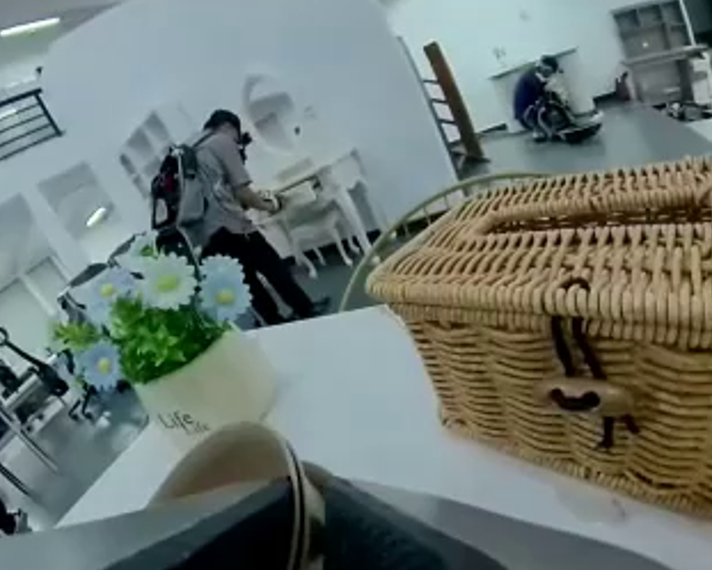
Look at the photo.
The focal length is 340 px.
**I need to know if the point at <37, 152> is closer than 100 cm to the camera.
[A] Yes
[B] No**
[B] No

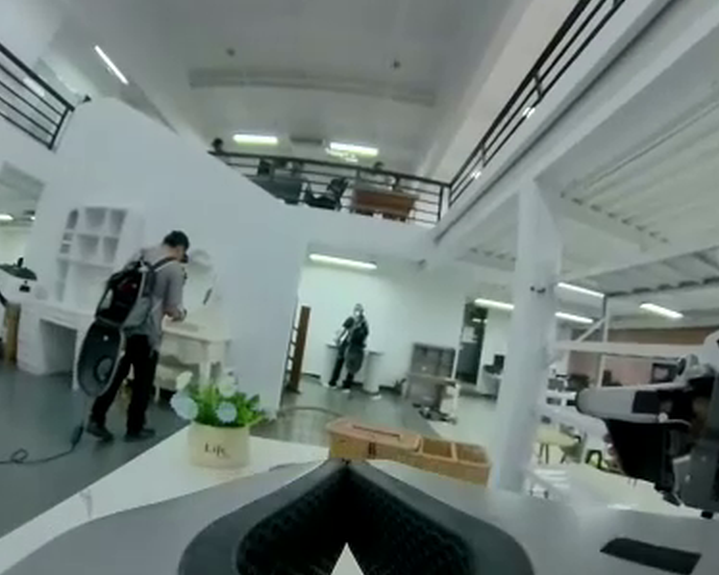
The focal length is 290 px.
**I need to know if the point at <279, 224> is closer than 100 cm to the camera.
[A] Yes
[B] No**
[B] No

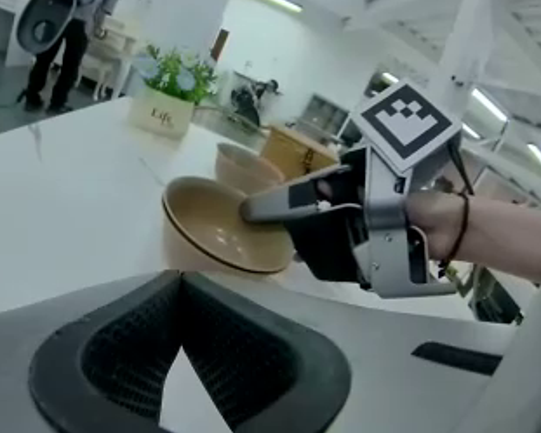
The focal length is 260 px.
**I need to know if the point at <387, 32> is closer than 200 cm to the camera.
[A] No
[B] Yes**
[A] No

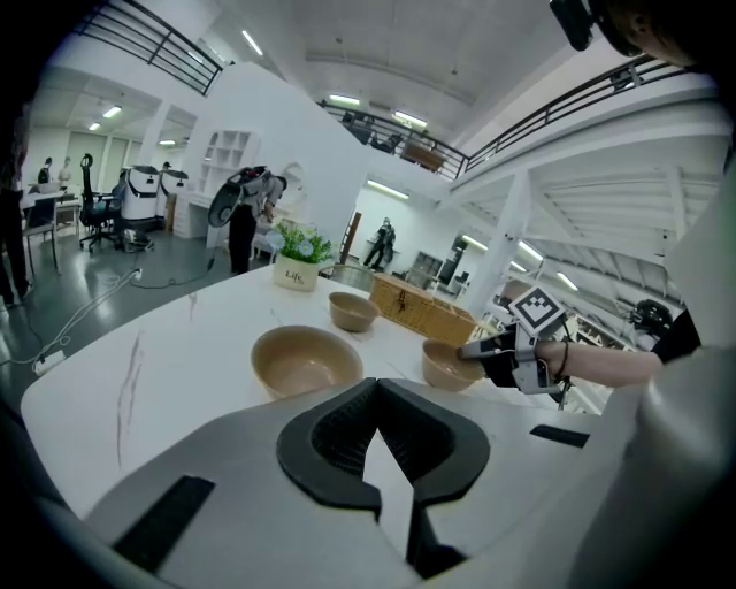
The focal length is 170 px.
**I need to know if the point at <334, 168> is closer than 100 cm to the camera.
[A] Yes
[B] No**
[B] No

